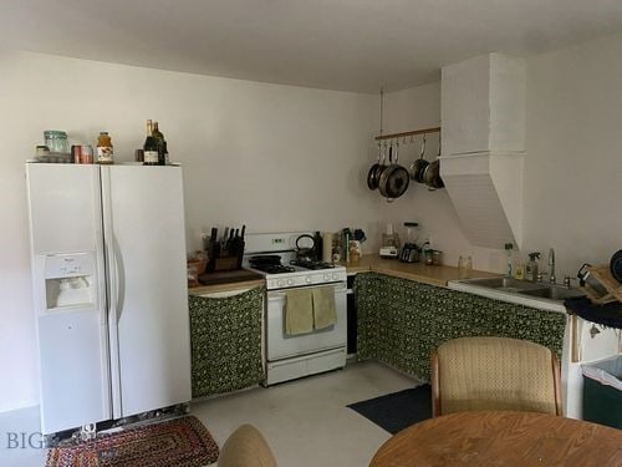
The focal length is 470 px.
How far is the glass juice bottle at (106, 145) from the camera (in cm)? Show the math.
Edge pixels: (104, 131), (105, 163)
Physical size ≈ 19.5 cm
Size in the image = √((105 - 104)² + (163 - 131)²) = 32 px
Depth = focal length · physical size / size in the image = 470 · 19.5 / 32 = 286.4 cm
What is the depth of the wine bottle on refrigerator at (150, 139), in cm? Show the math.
Edge pixels: (150, 120), (150, 165)
Physical size ≈ 28.6 cm
Size in the image = 165 - 120 = 45 px
Depth = focal length · physical size / size in the image = 470 · 28.6 / 45 = 298.7 cm
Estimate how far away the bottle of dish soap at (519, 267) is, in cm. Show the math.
Edge pixels: (518, 257), (519, 279)
Physical size ≈ 16.0 cm
Size in the image = √((519 - 518)² + (279 - 257)²) = 22 px
Depth = focal length · physical size / size in the image = 470 · 16.0 / 22 = 341.8 cm
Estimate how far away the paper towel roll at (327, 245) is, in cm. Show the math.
Edge pixels: (327, 232), (327, 262)
Physical size ≈ 27.4 cm
Size in the image = 262 - 232 = 30 px
Depth = focal length · physical size / size in the image = 470 · 27.4 / 30 = 429.3 cm
